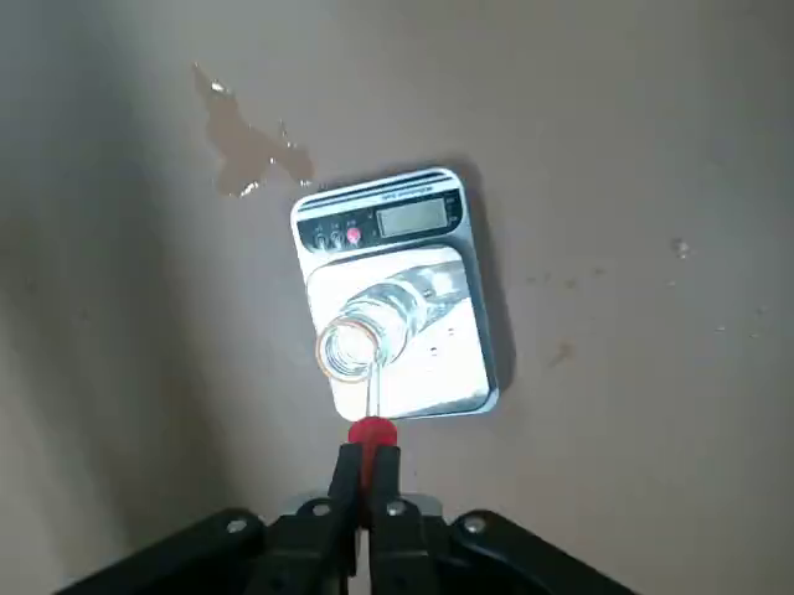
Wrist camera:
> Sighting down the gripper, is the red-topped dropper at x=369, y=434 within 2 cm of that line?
yep
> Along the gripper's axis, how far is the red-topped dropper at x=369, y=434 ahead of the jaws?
6 mm
